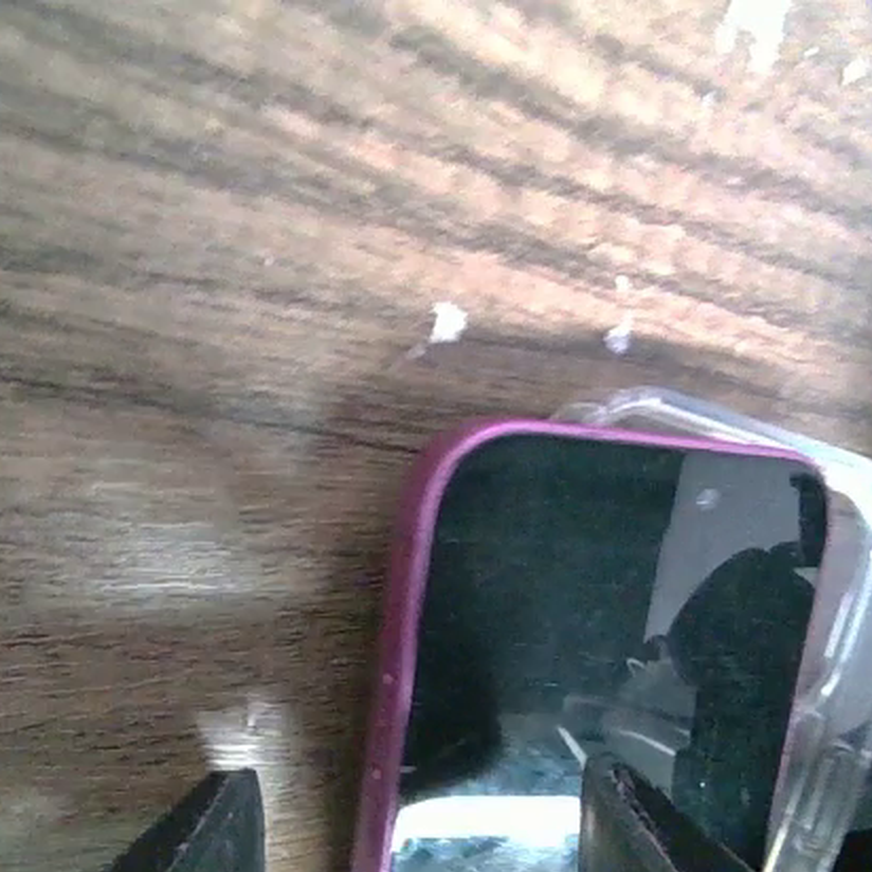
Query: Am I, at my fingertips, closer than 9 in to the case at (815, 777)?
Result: yes
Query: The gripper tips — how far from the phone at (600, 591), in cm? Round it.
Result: 3 cm
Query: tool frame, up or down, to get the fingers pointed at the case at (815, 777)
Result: down
